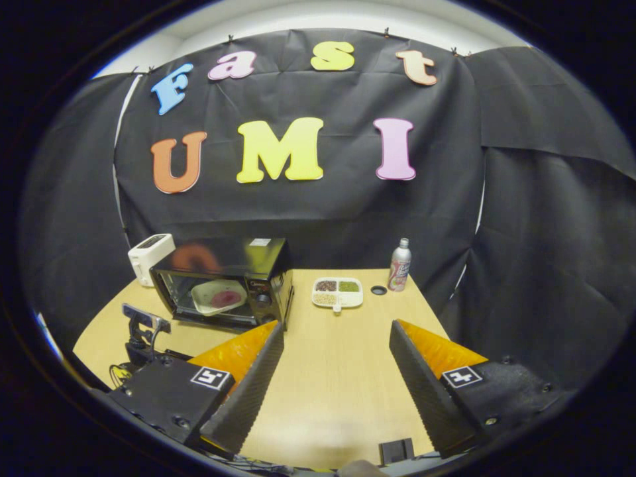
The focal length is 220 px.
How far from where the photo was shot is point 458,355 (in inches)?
3.04

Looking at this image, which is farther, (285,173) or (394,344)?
(285,173)

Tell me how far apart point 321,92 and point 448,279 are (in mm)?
1132

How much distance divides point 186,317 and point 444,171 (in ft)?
3.558

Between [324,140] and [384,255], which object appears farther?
[384,255]

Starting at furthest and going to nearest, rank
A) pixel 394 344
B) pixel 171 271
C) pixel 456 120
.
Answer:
pixel 456 120 → pixel 171 271 → pixel 394 344

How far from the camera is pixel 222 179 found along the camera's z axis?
75.0 cm

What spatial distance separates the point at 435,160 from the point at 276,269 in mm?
764

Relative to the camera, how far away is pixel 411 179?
2.448 feet

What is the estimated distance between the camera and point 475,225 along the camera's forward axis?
77.6 cm

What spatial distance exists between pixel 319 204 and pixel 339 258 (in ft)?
0.880

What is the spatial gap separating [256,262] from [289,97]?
29.04 inches

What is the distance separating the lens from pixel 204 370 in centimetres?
6.8

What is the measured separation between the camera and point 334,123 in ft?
2.295

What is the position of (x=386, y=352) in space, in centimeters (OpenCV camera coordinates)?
(15.6, 30.3, 40.3)

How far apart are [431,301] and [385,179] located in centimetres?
73.2

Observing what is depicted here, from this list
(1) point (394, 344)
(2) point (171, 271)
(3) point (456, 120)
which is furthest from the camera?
(3) point (456, 120)

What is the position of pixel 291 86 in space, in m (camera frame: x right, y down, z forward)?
(-0.124, -0.715, 0.645)

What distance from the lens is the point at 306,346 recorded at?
440 millimetres

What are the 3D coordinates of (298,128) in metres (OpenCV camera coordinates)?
(-0.083, -0.487, 0.712)

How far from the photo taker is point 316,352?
422 millimetres

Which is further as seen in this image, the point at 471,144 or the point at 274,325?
the point at 471,144

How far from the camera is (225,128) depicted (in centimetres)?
68.9
